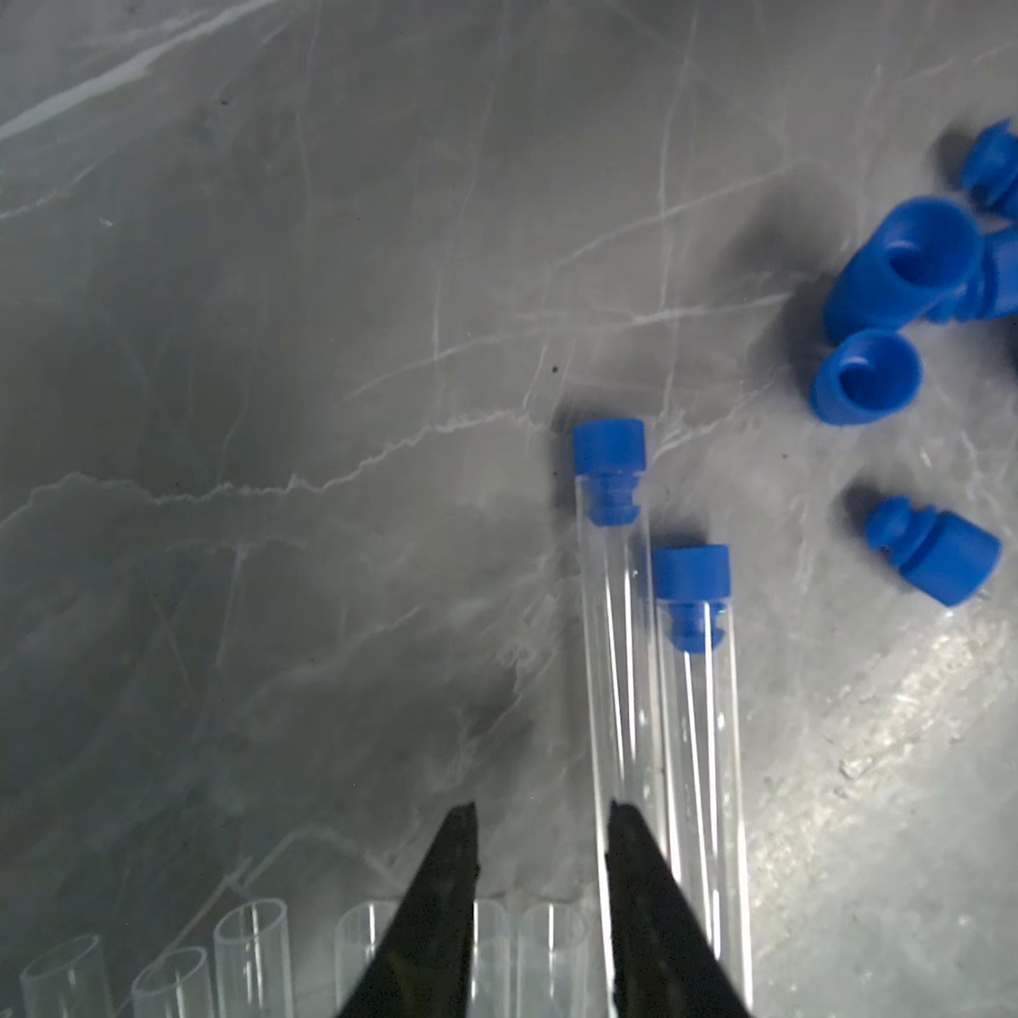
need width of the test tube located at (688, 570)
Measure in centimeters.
Something like 1.6 centimetres.

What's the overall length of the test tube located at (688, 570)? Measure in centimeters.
around 6.3 centimetres

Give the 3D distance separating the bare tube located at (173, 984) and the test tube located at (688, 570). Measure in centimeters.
Straight line: 16.0 centimetres.

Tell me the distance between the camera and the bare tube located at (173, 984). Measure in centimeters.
14.1 centimetres, roughly.

